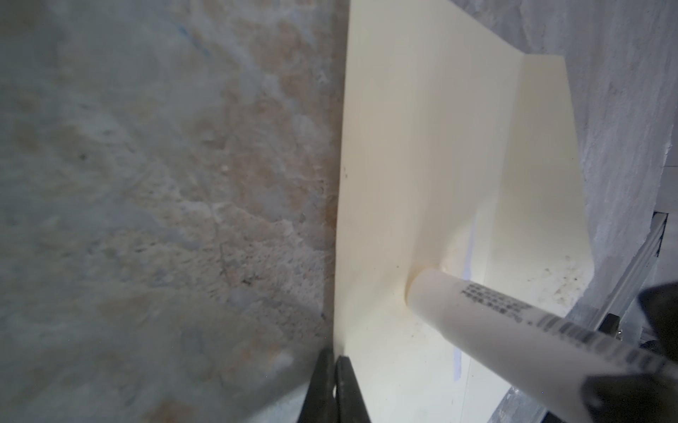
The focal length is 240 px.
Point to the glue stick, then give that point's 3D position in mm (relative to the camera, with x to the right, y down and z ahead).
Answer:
(495,314), at (57, 29, 80)

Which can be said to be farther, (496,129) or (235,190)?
(496,129)

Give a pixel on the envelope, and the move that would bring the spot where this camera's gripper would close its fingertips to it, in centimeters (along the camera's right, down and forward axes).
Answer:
[422,165], offset (4.0, -7.4, 0.3)

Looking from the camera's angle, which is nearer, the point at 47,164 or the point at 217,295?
the point at 47,164

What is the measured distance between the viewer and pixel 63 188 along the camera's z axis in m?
0.051

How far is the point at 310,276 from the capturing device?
3.26 inches

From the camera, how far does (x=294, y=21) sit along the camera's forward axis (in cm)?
6.4

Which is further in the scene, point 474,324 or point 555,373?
point 474,324

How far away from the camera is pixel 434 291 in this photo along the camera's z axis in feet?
0.326

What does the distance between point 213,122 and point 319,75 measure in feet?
0.107

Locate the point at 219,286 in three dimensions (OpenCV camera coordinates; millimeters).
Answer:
(-32, 17, 70)

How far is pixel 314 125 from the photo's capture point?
0.072 metres

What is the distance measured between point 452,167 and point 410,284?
5.3 centimetres

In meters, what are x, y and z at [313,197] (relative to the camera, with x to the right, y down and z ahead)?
(-0.005, -0.008, 0.077)

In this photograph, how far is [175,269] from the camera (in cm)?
6.4

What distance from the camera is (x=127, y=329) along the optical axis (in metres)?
0.062

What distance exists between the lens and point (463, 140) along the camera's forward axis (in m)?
0.107

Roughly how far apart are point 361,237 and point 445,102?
6.3 centimetres

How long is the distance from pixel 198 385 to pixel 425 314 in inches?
3.44
